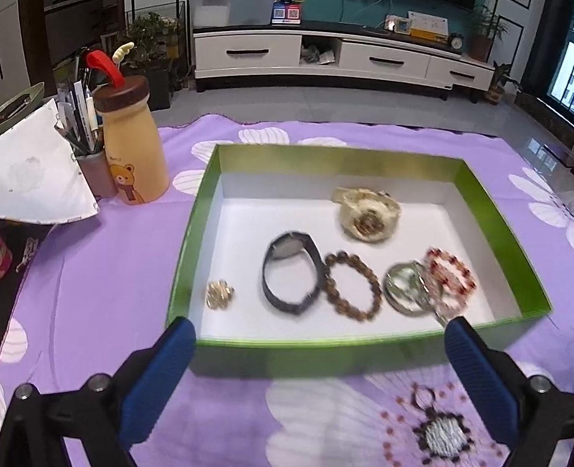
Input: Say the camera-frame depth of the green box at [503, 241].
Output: Approx. 23.6 cm
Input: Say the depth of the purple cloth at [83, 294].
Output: Approx. 25.2 cm
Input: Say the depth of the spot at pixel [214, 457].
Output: Approx. 16.9 cm
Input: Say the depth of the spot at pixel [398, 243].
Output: Approx. 31.1 cm
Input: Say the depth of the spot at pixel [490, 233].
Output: Approx. 25.7 cm
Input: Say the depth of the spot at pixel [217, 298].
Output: Approx. 24.7 cm
